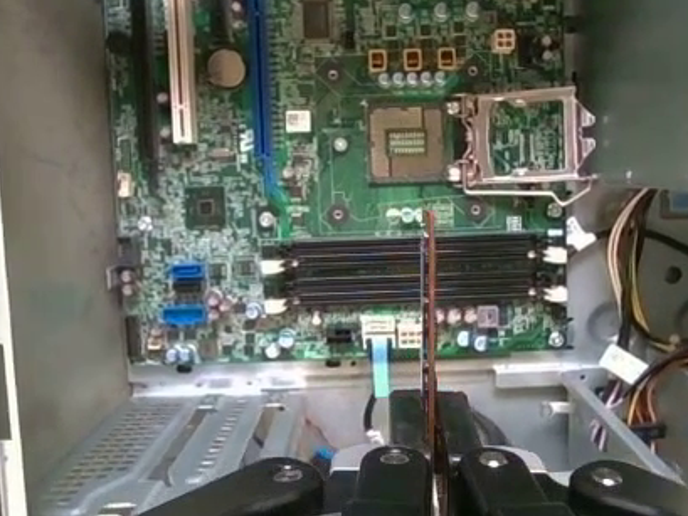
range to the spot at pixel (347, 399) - 388 mm
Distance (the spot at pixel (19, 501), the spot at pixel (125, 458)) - 76 mm
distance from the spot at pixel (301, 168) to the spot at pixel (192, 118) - 62 mm
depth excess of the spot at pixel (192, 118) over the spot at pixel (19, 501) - 122 mm
